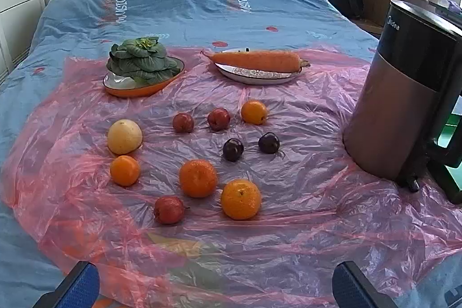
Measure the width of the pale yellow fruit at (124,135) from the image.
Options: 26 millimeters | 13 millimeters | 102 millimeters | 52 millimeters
52 millimeters
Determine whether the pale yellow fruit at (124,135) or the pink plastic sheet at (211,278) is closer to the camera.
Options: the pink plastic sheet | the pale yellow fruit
the pink plastic sheet
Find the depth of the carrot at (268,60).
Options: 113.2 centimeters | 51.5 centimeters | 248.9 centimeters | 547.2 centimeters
51.5 centimeters
